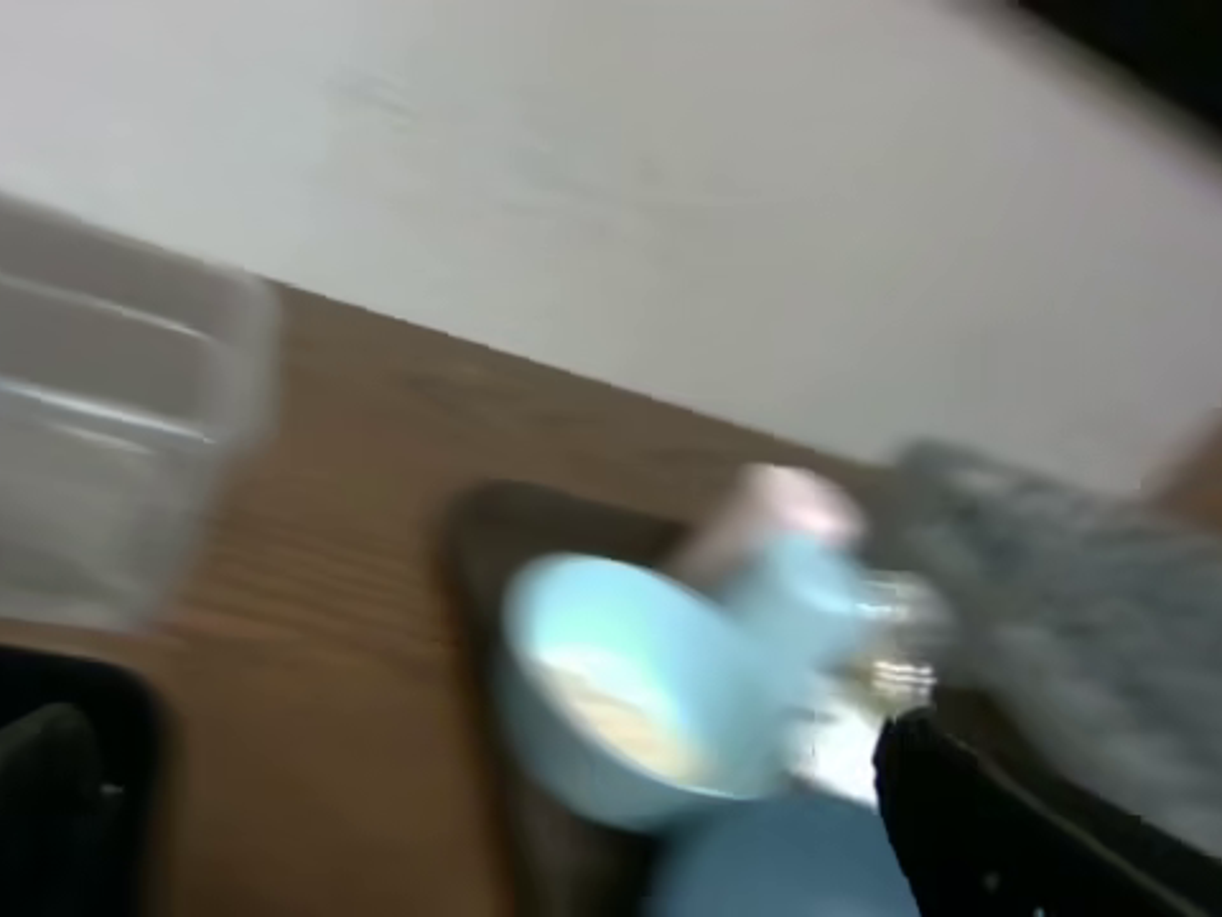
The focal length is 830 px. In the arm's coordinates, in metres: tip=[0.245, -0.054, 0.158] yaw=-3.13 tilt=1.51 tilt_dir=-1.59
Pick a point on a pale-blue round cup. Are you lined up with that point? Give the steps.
Pale-blue round cup: pixel (594, 607)
Going straight down, the gripper lands: below the image
Offset right in the image ≈ 0.118 m
Offset up in the image ≈ 0.231 m
Image right, in the arm's axes = (cos(yaw), sin(yaw)) = (cos(-3.13), sin(-3.13)) = (-1.000, -0.012)
Image up, in the arm's axes = (-sin(yaw), cos(yaw)) = (0.012, -1.000)
Move = offset right × image right + offset up × image up = 0.118 × (-1.000, -0.012) + 0.231 × (0.012, -1.000) = (-0.115, -0.232) m
New position = tip + move = (0.245, -0.054) + (-0.115, -0.232) = (0.130, -0.286) m
Length of the move = √((-0.115)² + (-0.232)²) = 0.259 m
Lined up (within 0.02 m)? 0.259 ≥ 0.02, so no
